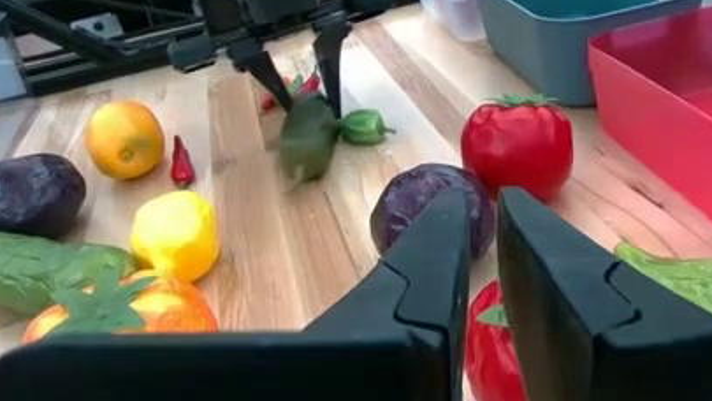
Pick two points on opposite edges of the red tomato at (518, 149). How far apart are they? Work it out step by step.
True span ≈ 6.4 cm
Opposite edges: (461, 149), (572, 149)
Apparent span = 572 − 461 = 111 px
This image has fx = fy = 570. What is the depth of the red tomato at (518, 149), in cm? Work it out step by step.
Depth = focal length × true span ÷ apparent span = 570 × 6.4 ÷ 111 = 32.9 cm
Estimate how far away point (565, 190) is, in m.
0.363
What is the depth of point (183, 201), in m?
0.338
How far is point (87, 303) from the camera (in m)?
0.238
